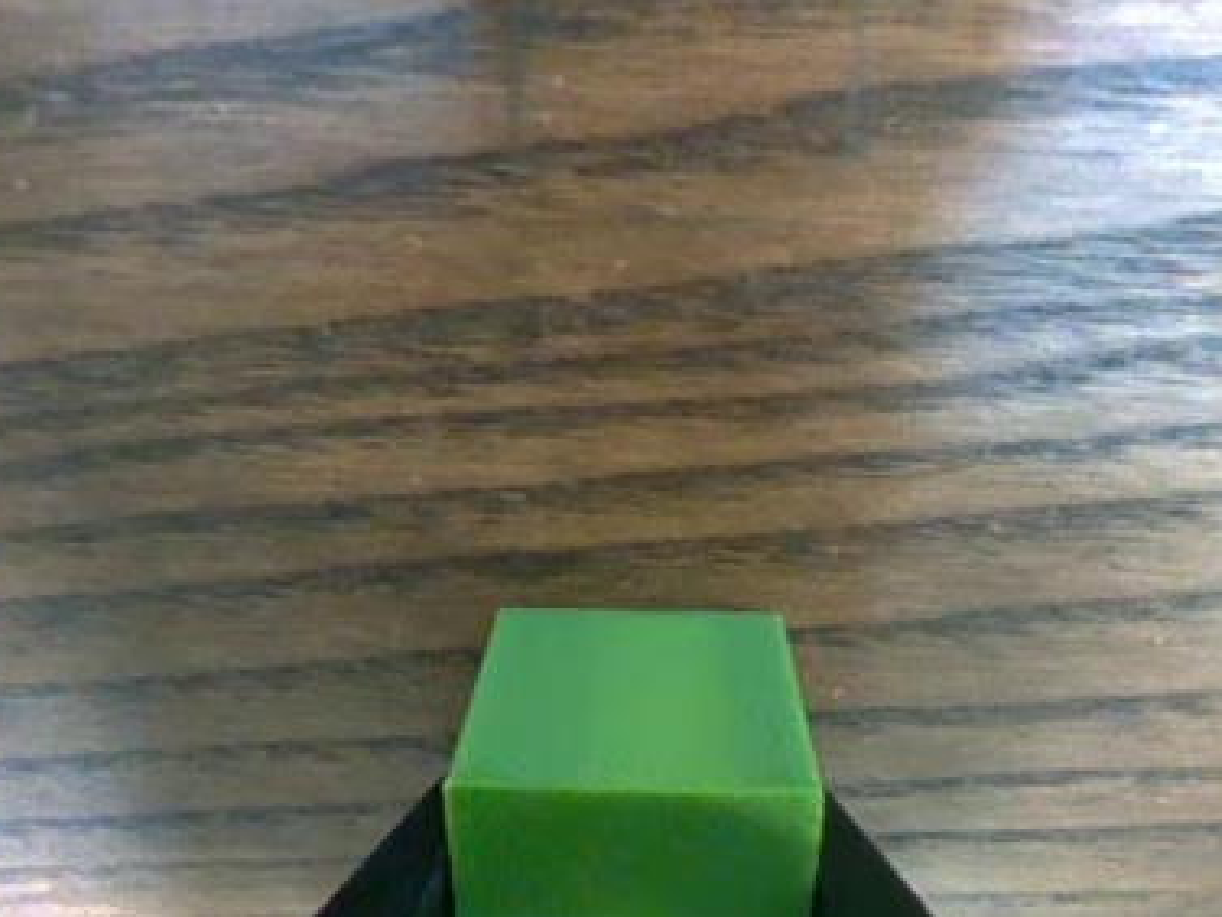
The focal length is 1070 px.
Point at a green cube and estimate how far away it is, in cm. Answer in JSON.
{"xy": [635, 798], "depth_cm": 7.1}
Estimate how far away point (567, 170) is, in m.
0.084
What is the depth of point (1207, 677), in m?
0.099
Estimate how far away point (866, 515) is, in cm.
9.4
